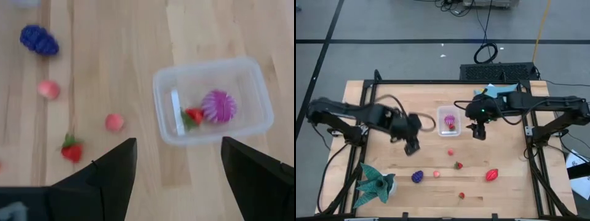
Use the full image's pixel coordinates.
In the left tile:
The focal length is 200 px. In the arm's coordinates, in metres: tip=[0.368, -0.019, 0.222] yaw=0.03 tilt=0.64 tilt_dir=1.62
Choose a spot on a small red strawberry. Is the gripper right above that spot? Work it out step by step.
Small red strawberry: at (193, 115)
Where the gripper would land: (168, 160)
Offset right in the image ≈ 0.041 m
Offset up in the image ≈ 0.070 m
Image right, in the arm's axes = (cos(yaw), sin(yaw)) = (cos(0.03), sin(0.03)) = (1.000, 0.030)
Image up, in the arm's axes = (-sin(yaw), cos(yaw)) = (-0.030, 1.000)
Move = offset right × image right + offset up × image up = 0.041 × (1.000, 0.030) + 0.070 × (-0.030, 1.000) = (0.039, 0.071) m
Goal = tip + move = (0.368, -0.019) + (0.039, 0.071) = (0.407, 0.052) m
Distance to move = √(0.039² + 0.071²) = 0.081 m
Lined up (within 0.02 m)? 0.081 ≥ 0.02, so no
